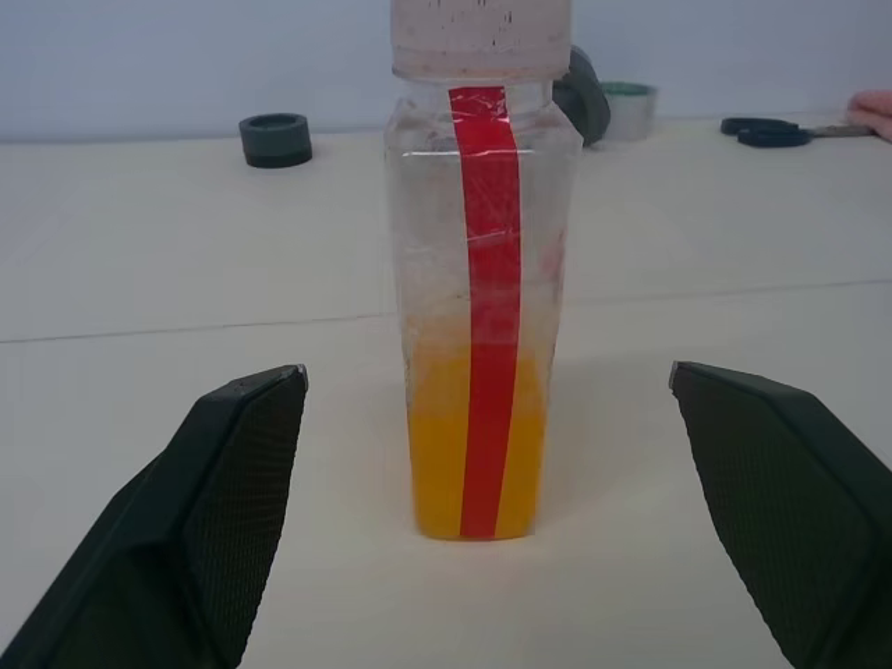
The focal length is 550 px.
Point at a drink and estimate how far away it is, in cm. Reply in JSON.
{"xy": [443, 452], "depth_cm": 16.2}
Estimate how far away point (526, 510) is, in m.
0.177
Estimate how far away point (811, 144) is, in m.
0.541
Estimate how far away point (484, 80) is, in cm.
11.9
